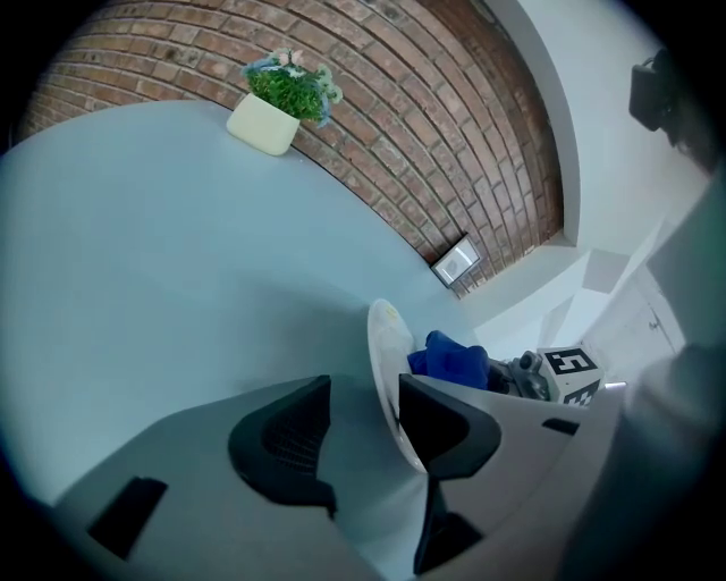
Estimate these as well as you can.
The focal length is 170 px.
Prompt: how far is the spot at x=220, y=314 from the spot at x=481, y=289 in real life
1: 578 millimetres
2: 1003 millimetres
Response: 2: 1003 millimetres

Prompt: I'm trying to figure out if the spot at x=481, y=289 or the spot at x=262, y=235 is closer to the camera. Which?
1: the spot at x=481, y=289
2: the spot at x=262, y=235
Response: 2: the spot at x=262, y=235

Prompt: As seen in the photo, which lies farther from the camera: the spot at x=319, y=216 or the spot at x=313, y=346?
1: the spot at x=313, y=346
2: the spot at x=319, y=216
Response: 2: the spot at x=319, y=216

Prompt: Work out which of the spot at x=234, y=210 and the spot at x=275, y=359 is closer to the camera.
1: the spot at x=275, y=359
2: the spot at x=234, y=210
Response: 1: the spot at x=275, y=359

